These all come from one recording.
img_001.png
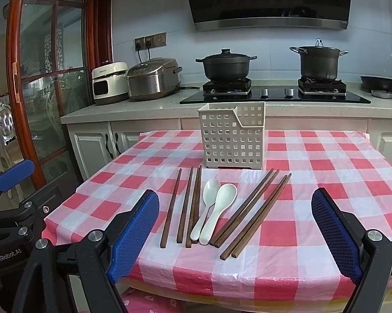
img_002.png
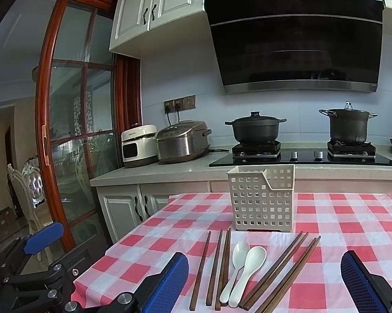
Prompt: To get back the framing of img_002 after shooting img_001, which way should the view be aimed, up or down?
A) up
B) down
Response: A

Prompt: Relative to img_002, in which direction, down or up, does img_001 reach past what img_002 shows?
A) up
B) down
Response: B

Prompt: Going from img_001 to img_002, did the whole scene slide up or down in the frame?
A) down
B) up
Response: A

